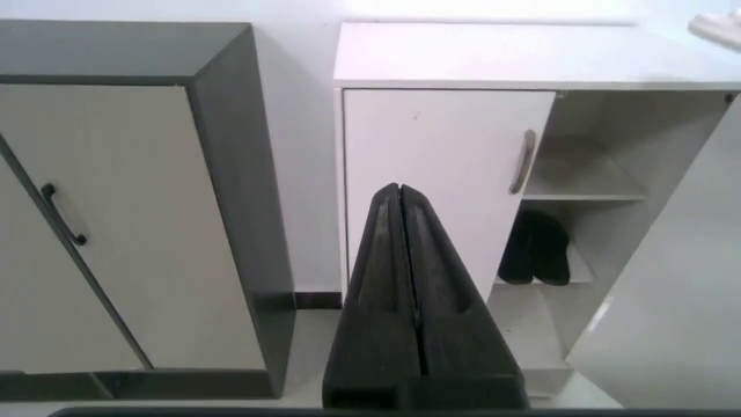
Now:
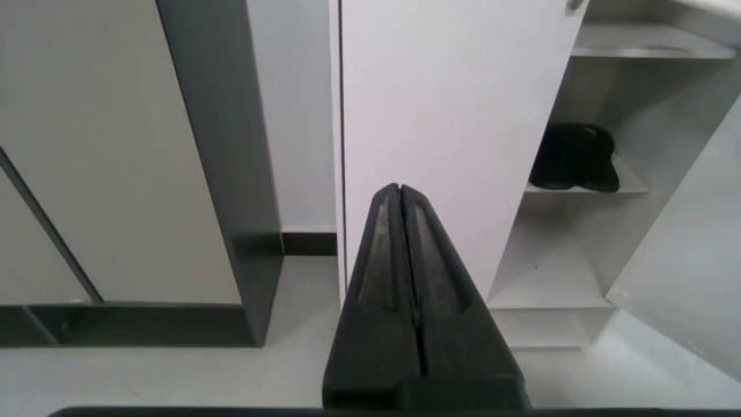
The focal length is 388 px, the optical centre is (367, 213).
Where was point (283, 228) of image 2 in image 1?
[295, 289]
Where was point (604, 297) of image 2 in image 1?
[564, 360]
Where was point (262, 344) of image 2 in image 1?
[280, 394]
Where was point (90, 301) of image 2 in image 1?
[143, 368]
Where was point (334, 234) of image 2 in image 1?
[339, 293]
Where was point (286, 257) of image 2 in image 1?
[298, 311]
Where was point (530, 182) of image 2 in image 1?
[499, 275]
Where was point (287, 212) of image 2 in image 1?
[299, 276]
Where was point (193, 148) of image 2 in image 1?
[234, 272]
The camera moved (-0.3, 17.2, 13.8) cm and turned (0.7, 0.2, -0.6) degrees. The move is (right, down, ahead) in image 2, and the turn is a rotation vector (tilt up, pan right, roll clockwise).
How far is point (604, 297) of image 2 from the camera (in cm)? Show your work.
In image 1: (564, 360)
Lens distortion: small
With the camera's turn undone = (564, 360) rotated by (-0.7, -0.2, 0.6) degrees = (562, 367)
Disparity in y = 367 - 297 = 70 px
Pixels from centre = 367 - 213 = 154 px
Depth = (focal length · move down - pixels from centre · move ahead) / disparity = (388 · 17.2 - 154 · 13.8) / 70 = (6673.6 - 2125.2) / 70 = 4548.4 / 70 = 65.0 cm
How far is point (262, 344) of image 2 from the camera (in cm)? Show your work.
In image 1: (280, 394)
Lens distortion: small
With the camera's turn undone = (280, 394) rotated by (-0.7, -0.2, 0.6) degrees = (276, 399)
Disparity in y = 399 - 344 = 55 px
Pixels from centre = 399 - 213 = 186 px
Depth = (focal length · move down - pixels from centre · move ahead) / disparity = (388 · 17.2 - 186 · 13.8) / 55 = (6673.6 - 2566.8) / 55 = 4106.8 / 55 = 74.7 cm
